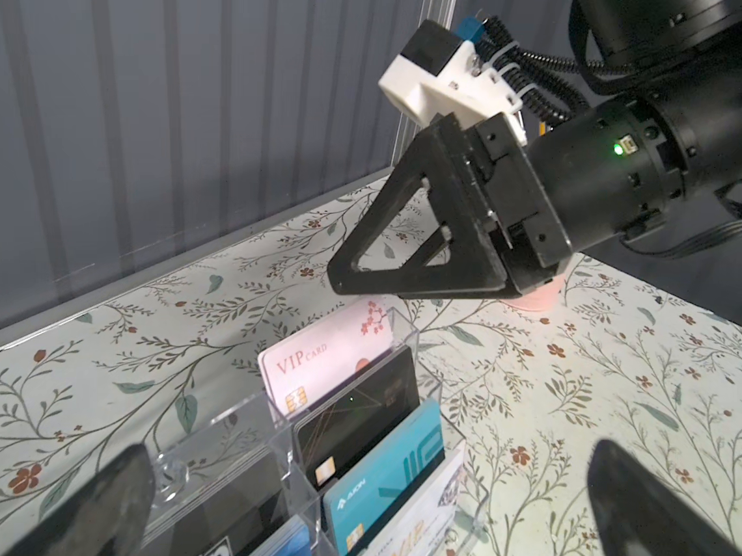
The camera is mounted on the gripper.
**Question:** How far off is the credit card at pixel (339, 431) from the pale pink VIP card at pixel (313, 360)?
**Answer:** distance from the pale pink VIP card at pixel (313, 360) to the credit card at pixel (339, 431) is roughly 3.5 cm

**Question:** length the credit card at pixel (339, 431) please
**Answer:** Tip to tip, the credit card at pixel (339, 431) measures about 8.0 cm.

